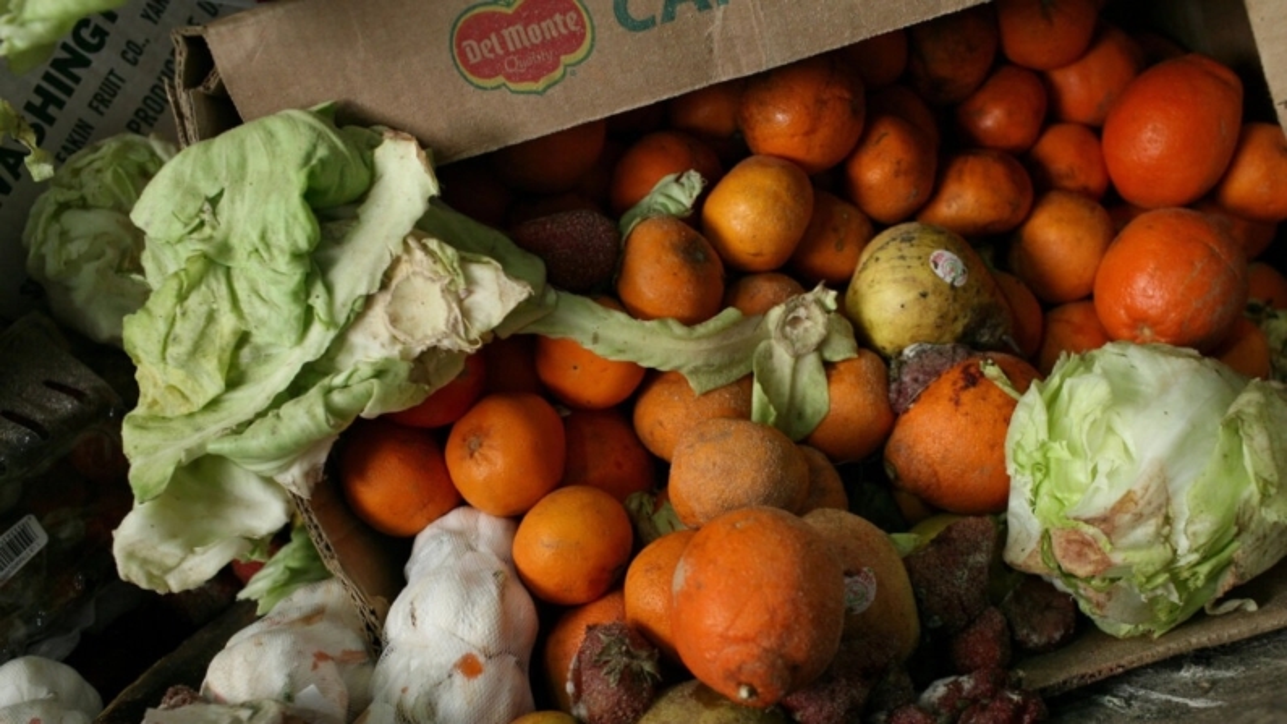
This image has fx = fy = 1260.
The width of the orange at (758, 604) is 3 inches.
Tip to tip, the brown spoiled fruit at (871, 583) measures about 3 inches.
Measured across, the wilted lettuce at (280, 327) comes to 6 inches.
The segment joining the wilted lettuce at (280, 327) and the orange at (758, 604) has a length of 10 inches.
